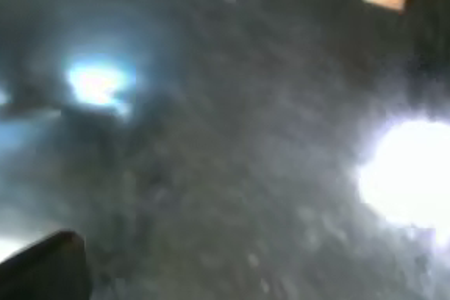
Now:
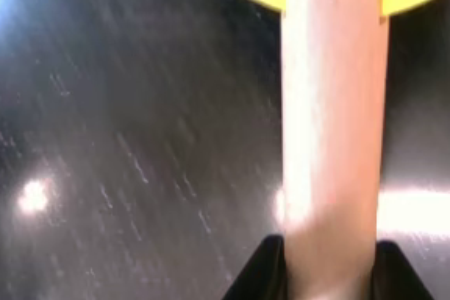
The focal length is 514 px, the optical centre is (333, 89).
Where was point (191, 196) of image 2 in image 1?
[357, 90]
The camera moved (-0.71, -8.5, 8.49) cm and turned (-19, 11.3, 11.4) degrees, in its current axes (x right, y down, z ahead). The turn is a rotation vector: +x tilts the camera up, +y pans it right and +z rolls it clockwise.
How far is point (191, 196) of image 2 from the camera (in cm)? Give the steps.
In image 1: (357, 90)
Lens distortion: small
With the camera's turn undone = (357, 90) rotated by (19, -11.3, -11.4) degrees = (235, -82)
Disparity in y = -82 - 196 = -278 px
Pixels from centre = -82 - 89 = -171 px
Depth = (focal length × move down - pixels from centre × move ahead) / disparity = (514 × (-8.5) - (-171) × 8.49) / (-278) = (-4369 - (-1451.79)) / (-278) = -2917.21 / (-278) = 10.5 cm
